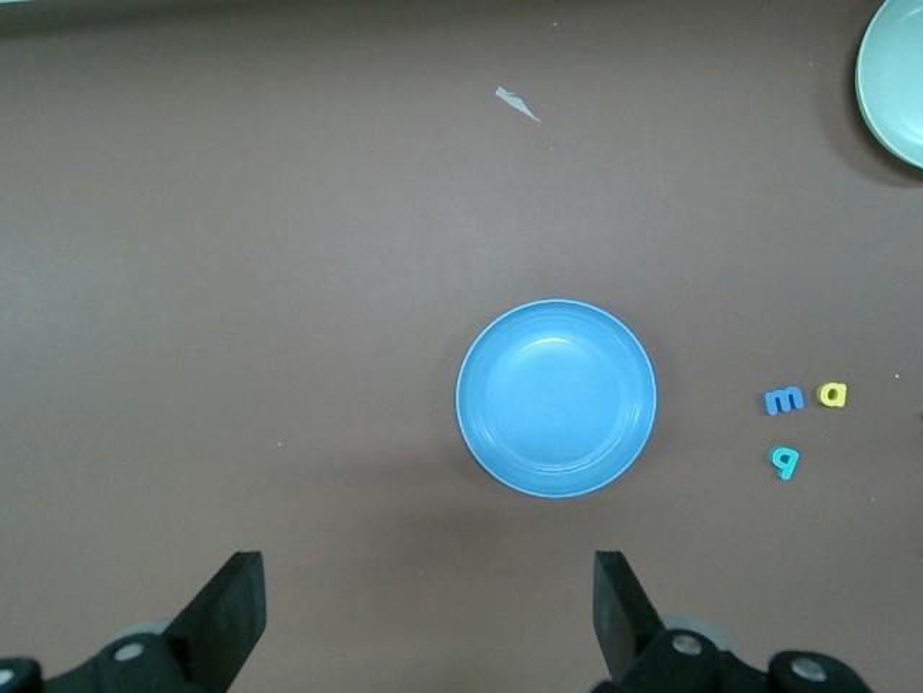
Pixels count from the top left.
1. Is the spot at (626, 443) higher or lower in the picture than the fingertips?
Higher
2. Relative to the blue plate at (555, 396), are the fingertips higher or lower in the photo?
Lower
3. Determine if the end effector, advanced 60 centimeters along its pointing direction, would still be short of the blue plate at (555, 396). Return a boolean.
False
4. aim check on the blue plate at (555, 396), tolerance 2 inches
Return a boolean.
False
